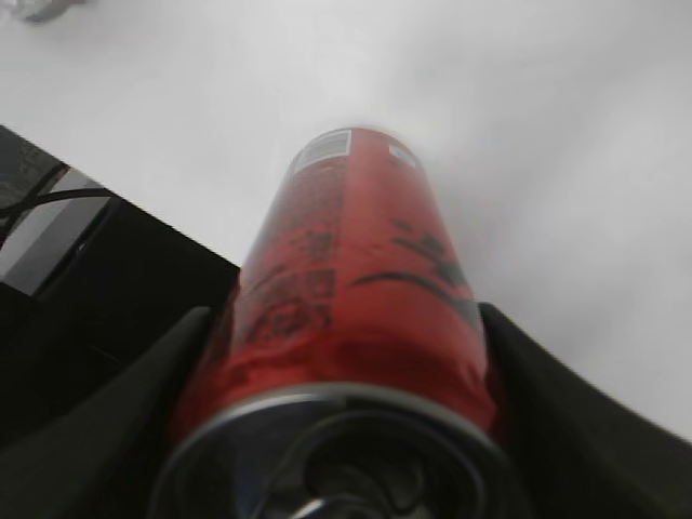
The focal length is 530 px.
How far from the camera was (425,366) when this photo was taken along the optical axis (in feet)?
0.255

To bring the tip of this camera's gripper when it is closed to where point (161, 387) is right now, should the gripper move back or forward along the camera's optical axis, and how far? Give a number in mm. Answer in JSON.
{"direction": "back", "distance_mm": 35}

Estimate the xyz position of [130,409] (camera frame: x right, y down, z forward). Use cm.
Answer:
(-3.2, 2.5, 7.9)

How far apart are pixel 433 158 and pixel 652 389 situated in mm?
136

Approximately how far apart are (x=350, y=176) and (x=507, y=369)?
0.066 meters

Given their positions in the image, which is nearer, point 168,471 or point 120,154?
point 168,471

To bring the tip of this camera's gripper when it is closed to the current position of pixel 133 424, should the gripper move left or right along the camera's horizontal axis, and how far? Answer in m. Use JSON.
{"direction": "left", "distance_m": 0.029}

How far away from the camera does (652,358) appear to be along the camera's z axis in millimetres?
219

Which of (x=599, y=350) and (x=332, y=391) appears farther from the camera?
(x=599, y=350)

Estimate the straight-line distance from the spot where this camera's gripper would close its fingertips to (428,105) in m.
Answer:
0.110

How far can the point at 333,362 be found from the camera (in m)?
0.075

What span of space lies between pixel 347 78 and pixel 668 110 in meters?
0.112

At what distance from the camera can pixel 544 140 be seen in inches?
7.64

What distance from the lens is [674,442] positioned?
0.230 ft

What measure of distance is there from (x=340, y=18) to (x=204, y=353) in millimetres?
137

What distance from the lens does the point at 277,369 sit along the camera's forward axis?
7.6 cm

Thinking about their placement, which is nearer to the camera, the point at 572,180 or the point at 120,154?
the point at 572,180

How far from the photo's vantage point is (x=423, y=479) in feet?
0.251

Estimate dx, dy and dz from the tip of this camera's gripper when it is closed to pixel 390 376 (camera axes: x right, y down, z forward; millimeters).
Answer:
(7, -6, -47)

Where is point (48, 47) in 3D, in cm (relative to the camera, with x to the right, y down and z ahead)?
(-11.8, -7.6, 21.0)

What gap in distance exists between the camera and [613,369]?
0.223m

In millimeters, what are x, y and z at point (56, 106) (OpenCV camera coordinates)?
(-119, -54, 218)

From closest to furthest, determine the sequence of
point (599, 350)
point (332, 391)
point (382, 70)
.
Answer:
point (332, 391) → point (382, 70) → point (599, 350)

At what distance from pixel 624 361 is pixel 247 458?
0.196 m

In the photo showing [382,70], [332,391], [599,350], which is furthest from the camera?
[599,350]

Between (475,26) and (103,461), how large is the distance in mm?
171

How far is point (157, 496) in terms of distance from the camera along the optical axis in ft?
0.265
